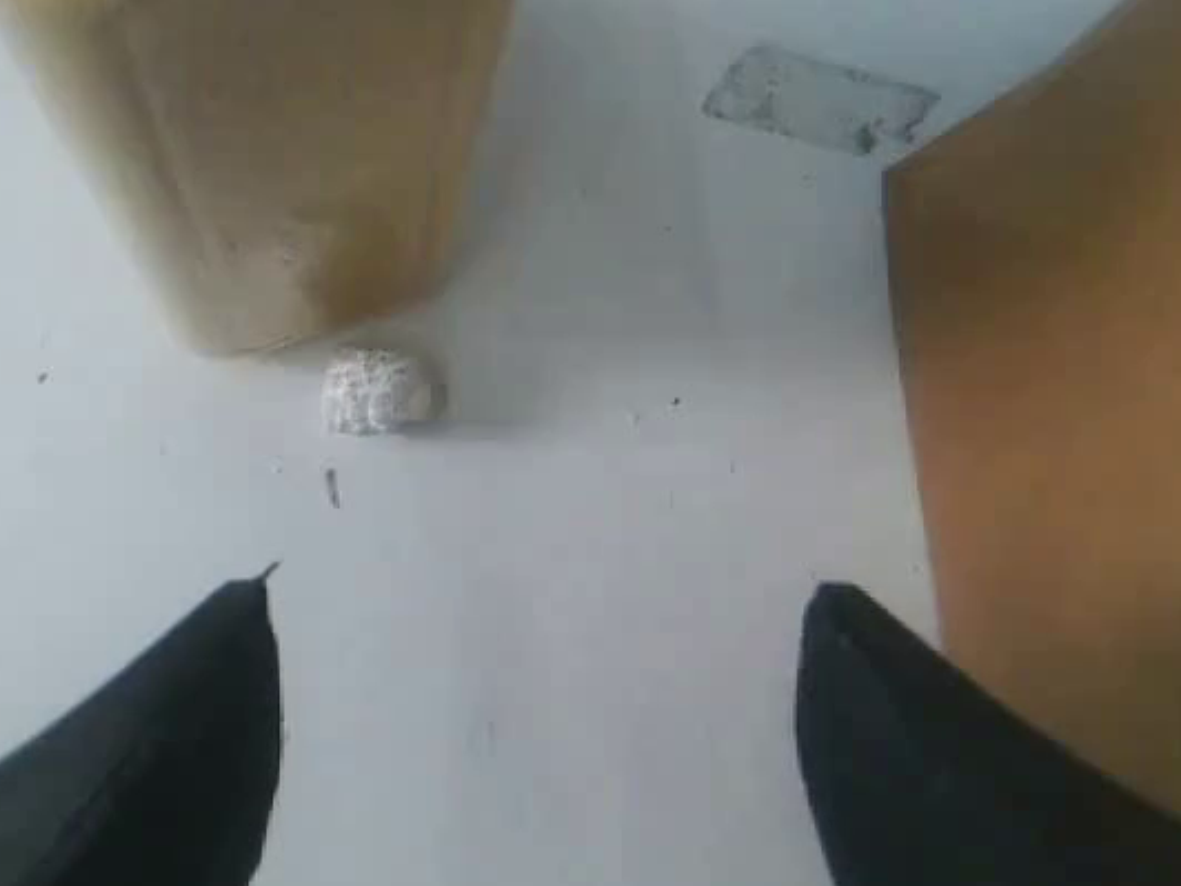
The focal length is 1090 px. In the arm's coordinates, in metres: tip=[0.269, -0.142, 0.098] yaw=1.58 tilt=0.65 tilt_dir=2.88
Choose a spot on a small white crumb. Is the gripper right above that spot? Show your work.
Small white crumb: at (374, 389)
Spot straight below the gripper: (448, 665)
Gap right in the image ≈ -0.016 m
Gap up in the image ≈ 0.050 m
Image right, in the arm's axes = (cos(yaw), sin(yaw)) = (cos(1.58), sin(1.58)) = (-0.009, 1.000)
Image up, in the arm's axes = (-sin(yaw), cos(yaw)) = (-1.000, -0.009)
Move = gap right * image right + gap up * image up = -0.016 * (-0.009, 1.000) + 0.050 * (-1.000, -0.009) = (-0.050, -0.016) m
Goal = tip + move = (0.269, -0.142) + (-0.050, -0.016) = (0.219, -0.158) m
Length of the move = sqrt((-0.050)^2 + (-0.016)^2) = 0.052 m
Lined up (within 0.02 m)? 0.052 >= 0.02, so no
